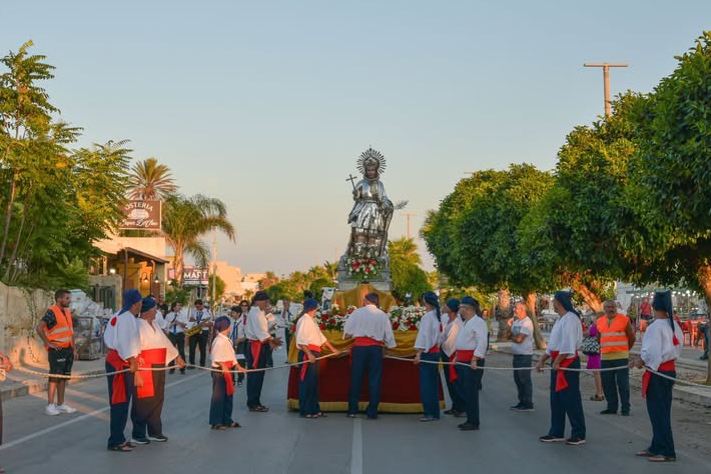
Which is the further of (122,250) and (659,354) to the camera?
(122,250)

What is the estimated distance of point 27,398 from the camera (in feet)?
59.3

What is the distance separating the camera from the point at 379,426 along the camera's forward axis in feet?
45.7

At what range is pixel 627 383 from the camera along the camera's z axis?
15.9 metres

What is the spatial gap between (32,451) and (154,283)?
162ft

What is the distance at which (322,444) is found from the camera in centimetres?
1185

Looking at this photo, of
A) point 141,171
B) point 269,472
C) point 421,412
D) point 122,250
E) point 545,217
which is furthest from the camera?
point 141,171

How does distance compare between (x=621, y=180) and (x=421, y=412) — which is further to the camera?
(x=621, y=180)

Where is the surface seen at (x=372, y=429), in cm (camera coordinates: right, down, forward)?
(23, 267, 1353)

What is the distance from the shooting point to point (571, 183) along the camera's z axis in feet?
79.5

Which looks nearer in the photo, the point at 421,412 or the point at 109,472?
the point at 109,472

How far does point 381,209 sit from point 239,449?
1924 centimetres

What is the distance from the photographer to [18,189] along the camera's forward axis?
86.3 ft

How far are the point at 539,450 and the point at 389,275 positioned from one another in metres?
19.1

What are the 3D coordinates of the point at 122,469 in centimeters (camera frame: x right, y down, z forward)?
(-237, 237, 997)

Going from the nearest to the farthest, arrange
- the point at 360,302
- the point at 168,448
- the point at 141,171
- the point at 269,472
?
1. the point at 269,472
2. the point at 168,448
3. the point at 360,302
4. the point at 141,171

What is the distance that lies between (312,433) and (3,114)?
1660cm

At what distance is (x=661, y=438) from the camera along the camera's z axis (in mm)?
10667

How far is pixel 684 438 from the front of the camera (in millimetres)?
12908

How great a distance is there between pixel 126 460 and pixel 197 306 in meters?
13.2

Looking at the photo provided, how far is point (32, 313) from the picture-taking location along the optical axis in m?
27.0

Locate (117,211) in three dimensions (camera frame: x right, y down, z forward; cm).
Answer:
(-808, -87, 3331)

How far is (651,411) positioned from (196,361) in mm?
20658
